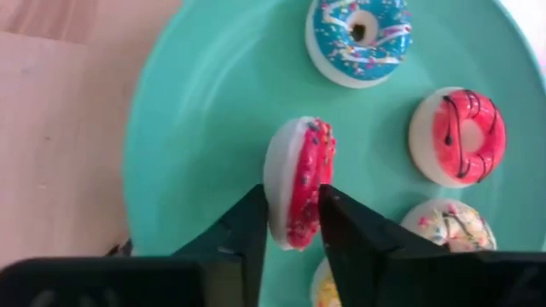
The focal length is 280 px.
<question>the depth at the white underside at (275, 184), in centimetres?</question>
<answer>Close to 9cm.</answer>
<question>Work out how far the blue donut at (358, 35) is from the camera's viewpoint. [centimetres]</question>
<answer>About 12cm from the camera.</answer>
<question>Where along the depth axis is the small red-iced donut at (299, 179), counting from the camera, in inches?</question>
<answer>4in or so.</answer>
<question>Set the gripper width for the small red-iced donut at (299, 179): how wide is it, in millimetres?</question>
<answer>20mm</answer>
